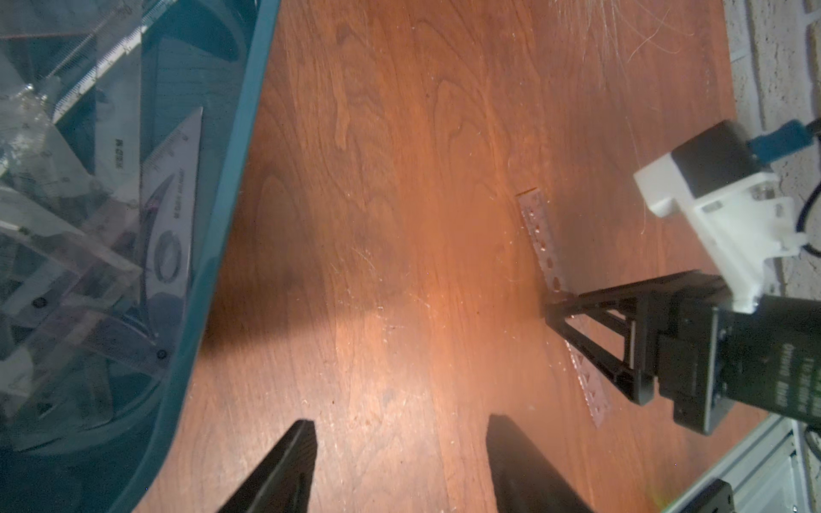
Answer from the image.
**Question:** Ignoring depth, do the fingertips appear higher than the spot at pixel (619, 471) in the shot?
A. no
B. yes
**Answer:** B. yes

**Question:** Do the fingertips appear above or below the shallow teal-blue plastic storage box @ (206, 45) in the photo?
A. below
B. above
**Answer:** A. below

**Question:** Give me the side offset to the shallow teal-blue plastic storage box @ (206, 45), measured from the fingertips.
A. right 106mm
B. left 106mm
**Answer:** B. left 106mm

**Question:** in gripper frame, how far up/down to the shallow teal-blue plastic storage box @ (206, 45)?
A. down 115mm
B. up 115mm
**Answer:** B. up 115mm

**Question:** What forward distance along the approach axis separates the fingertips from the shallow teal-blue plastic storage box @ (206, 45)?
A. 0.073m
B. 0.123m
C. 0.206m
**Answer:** B. 0.123m

